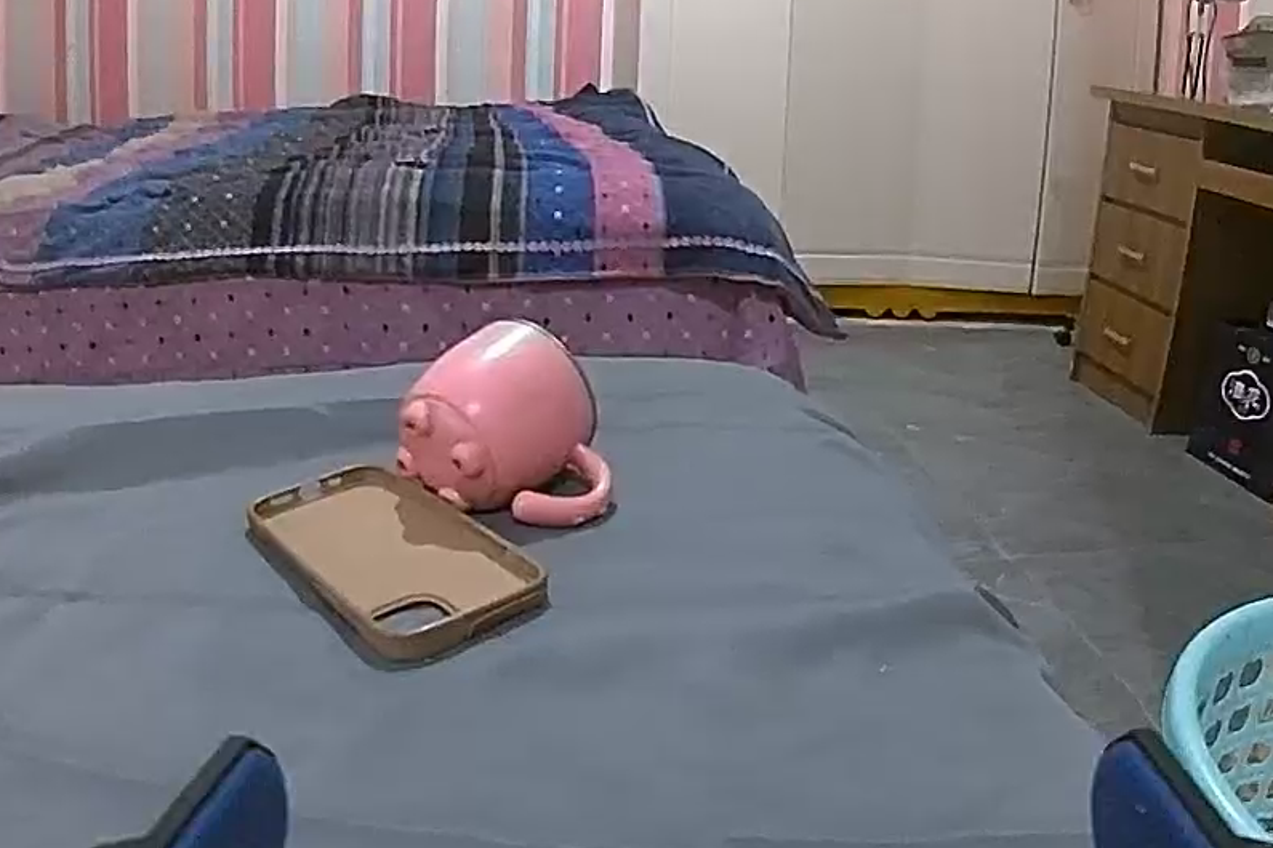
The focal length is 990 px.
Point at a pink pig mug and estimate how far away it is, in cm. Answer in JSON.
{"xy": [498, 415], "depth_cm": 42.2}
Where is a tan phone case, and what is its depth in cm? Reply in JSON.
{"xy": [373, 544], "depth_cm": 40.3}
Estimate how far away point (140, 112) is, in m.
2.725
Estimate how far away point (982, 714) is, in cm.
31.8
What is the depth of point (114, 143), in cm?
201.9
